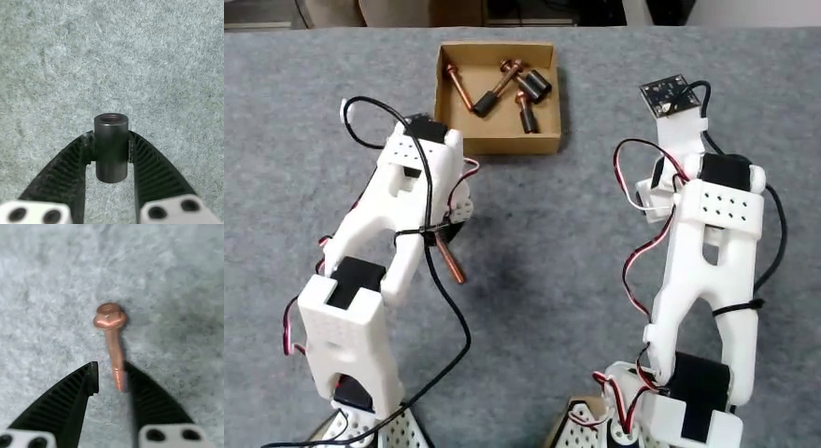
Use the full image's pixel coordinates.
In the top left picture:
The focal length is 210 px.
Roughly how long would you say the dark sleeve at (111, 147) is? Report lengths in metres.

roughly 0.043 m

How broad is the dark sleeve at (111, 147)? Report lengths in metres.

roughly 0.019 m

